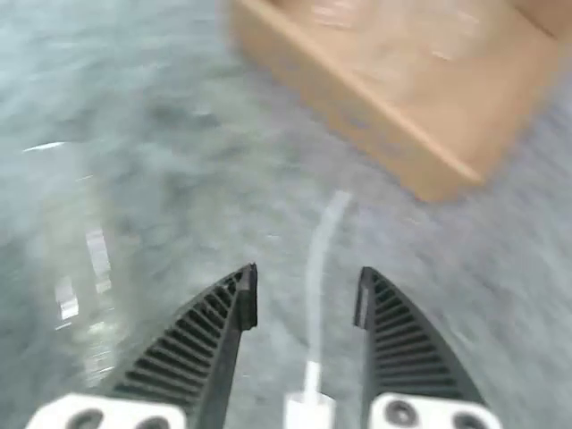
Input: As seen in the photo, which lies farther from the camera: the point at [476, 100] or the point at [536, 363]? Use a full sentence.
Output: Of the point at [476, 100] and the point at [536, 363], the more distant from the viewpoint is the point at [476, 100].
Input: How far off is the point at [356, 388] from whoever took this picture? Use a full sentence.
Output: The point at [356, 388] appears at a camera distance of 21 cm.
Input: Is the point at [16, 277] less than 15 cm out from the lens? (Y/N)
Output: N.
